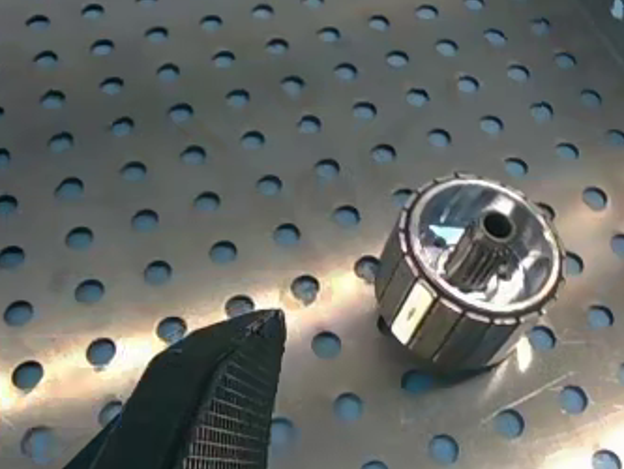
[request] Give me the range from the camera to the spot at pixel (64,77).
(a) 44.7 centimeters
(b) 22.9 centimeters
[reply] (b) 22.9 centimeters
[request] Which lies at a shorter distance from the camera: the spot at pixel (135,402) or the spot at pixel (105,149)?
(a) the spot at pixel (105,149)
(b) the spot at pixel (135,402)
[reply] (b) the spot at pixel (135,402)
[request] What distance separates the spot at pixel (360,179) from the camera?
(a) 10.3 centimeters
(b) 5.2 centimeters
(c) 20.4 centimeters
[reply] (c) 20.4 centimeters
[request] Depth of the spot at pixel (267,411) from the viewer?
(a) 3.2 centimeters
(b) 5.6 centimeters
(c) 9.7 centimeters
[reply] (c) 9.7 centimeters
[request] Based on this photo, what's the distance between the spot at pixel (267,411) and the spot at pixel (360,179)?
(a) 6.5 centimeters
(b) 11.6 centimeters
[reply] (b) 11.6 centimeters
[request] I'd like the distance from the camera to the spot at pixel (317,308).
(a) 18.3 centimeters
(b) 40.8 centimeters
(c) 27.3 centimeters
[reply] (a) 18.3 centimeters
